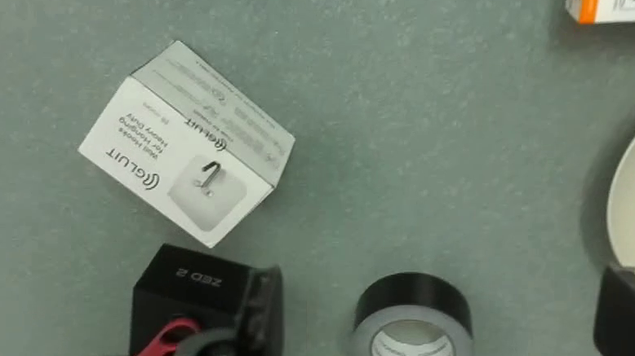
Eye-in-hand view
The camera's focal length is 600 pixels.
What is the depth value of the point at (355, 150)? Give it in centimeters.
About 53.2 centimeters from the camera.
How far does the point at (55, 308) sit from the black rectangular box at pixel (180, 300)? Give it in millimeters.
Roughly 230 millimeters.
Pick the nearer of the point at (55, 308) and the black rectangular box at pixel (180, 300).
That's the black rectangular box at pixel (180, 300).
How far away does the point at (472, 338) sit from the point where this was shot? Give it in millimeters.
Close to 551 millimeters.
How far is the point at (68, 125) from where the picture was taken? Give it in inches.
Around 22.5 inches.
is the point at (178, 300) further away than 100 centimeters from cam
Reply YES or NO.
NO
